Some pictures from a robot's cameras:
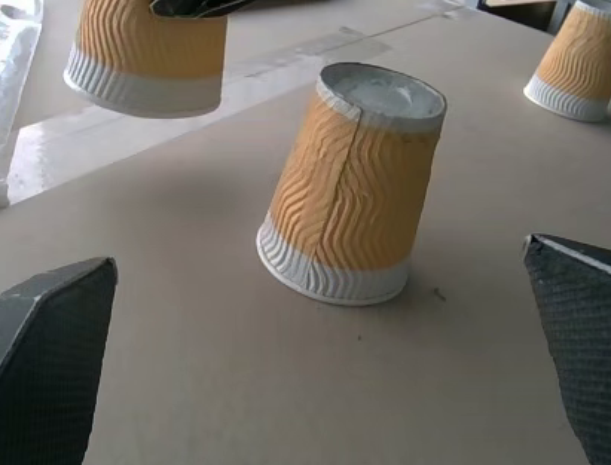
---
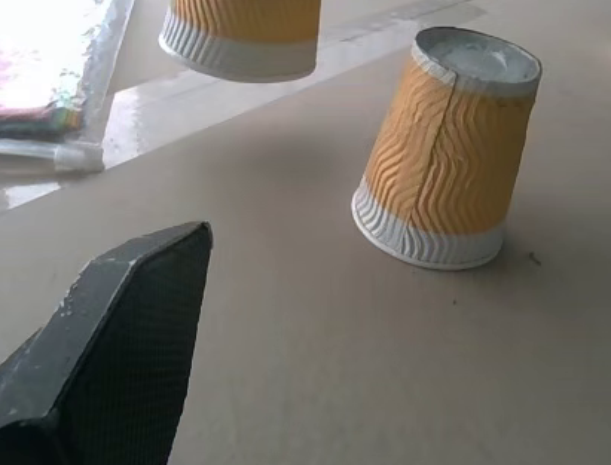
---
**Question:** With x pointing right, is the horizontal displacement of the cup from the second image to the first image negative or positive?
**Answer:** Negative.

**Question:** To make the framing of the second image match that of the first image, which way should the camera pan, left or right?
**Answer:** Right.

